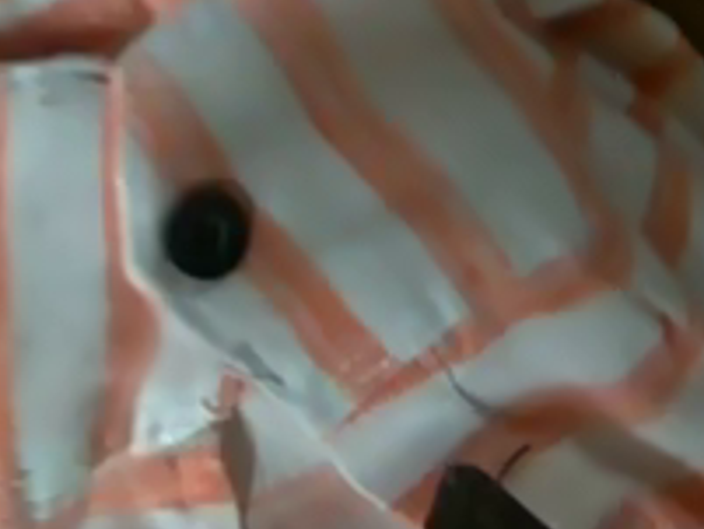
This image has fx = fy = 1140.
* **pixel (x=355, y=436) / the cuff @ (x=362, y=40) distance:** 6 centimetres
* **the cuff @ (x=362, y=40) z distance from camera:** 16 centimetres
* **pixel (x=299, y=166) distance to camera:** 16 centimetres
* **dist pixel (x=309, y=85) to pixel (x=78, y=197):** 4 centimetres
* **deeper object, pixel (x=131, y=260) vs pixel (x=635, y=425):** pixel (x=635, y=425)
* **sensor-to-pixel (x=78, y=197) distance:** 15 centimetres
